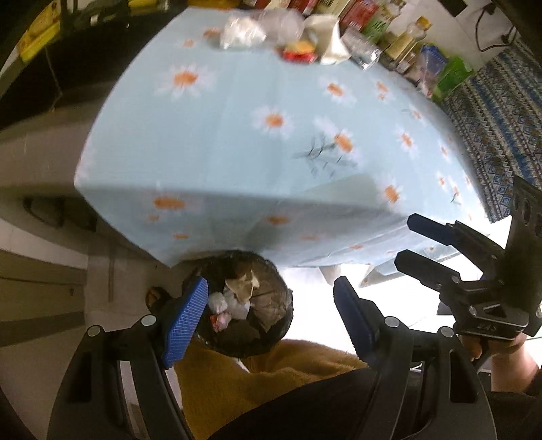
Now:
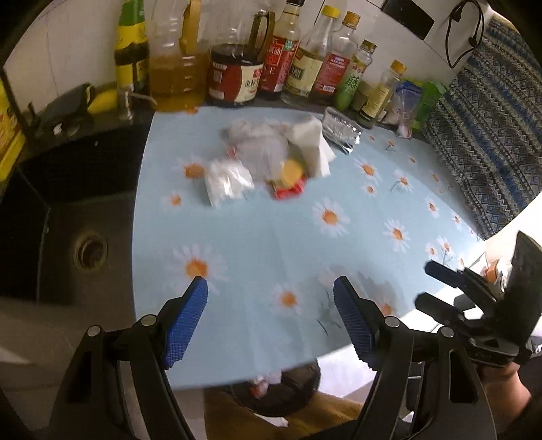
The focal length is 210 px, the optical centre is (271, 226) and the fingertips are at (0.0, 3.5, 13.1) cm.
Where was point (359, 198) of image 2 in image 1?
[368, 95]
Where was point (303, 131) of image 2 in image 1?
[320, 20]
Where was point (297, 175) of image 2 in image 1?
[308, 49]
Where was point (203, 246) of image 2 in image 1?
[200, 66]
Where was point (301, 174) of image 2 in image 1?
[312, 50]
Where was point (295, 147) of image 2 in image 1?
[310, 31]
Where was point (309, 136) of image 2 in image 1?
[325, 23]
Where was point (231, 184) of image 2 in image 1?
[244, 31]
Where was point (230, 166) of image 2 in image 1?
[247, 21]
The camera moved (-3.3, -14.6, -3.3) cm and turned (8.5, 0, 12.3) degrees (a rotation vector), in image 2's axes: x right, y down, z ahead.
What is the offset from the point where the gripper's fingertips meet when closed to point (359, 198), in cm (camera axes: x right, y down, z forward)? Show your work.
Match in image 1: (368, 95)
Lens distortion: too large to triangulate
Estimated depth ≈ 31.4 cm
Right of the camera ≈ 14.1 cm
Down from the camera ≈ -4.4 cm
Offset = (right, down, depth) - fingertips = (14.1, -4.4, 31.4) - (0.0, 3.5, 13.1) = (14.1, -7.9, 18.3) cm
Would the fingertips close on that exact spot? no
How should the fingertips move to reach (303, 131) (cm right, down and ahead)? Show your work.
Match in image 1: (320, 20)
Lens distortion: too large to triangulate
Estimated depth ≈ 25.5 cm
Right of the camera ≈ 4.1 cm
Down from the camera ≈ -12.5 cm
Offset = (right, down, depth) - fingertips = (4.1, -12.5, 25.5) - (0.0, 3.5, 13.1) = (4.1, -16.0, 12.4) cm
Would the fingertips close on that exact spot? no
